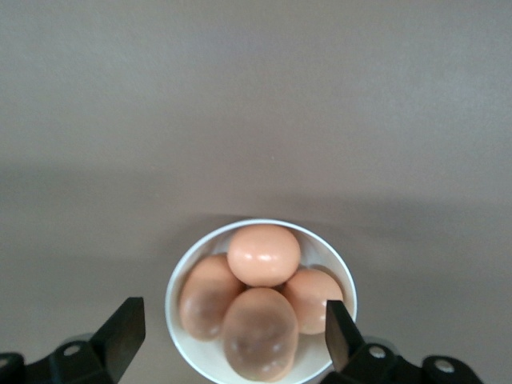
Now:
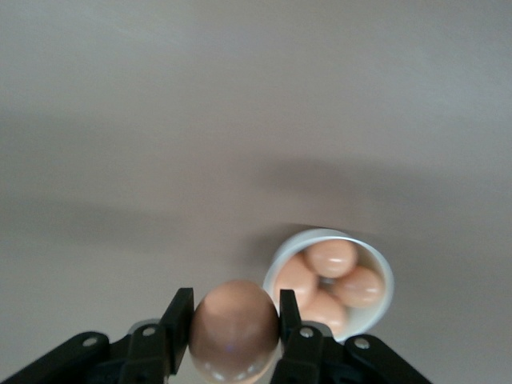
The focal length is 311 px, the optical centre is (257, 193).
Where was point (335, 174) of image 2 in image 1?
[265, 138]
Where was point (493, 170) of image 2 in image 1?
[488, 124]
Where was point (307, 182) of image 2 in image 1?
[227, 153]
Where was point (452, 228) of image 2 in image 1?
[442, 210]
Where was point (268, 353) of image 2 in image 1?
moved
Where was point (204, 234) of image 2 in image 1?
[92, 233]
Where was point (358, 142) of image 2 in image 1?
[291, 91]
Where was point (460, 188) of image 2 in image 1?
[445, 151]
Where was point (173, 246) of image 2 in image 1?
[51, 253]
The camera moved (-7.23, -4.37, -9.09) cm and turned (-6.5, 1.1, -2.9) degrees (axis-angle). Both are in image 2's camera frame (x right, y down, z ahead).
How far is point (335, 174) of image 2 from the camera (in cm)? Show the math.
In image 1: (265, 138)
Lens distortion: small
Corrected for the turn = (265, 138) rotated by (6.5, -1.1, 2.9) degrees = (263, 101)
Shift in y = 101 - 174 = -73 px
Pixels from centre = 101 - 193 = -92 px
Depth = (focal length · move down - pixels from centre · move ahead) / shift = (311 · (-4.37) - (-92) · (-9.09)) / (-73) = (-1359.07 - 836.28) / (-73) = -2195.35 / (-73) = 30.1 cm
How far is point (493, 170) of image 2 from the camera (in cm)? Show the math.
In image 1: (488, 124)
Lens distortion: small
Corrected for the turn = (488, 124) rotated by (6.5, -1.1, 2.9) degrees = (490, 99)
Shift in y = 99 - 170 = -71 px
Pixels from centre = 99 - 193 = -94 px
Depth = (focal length · move down - pixels from centre · move ahead) / shift = (311 · (-4.37) - (-94) · (-9.09)) / (-71) = (-1359.07 - 854.46) / (-71) = -2213.53 / (-71) = 31.2 cm
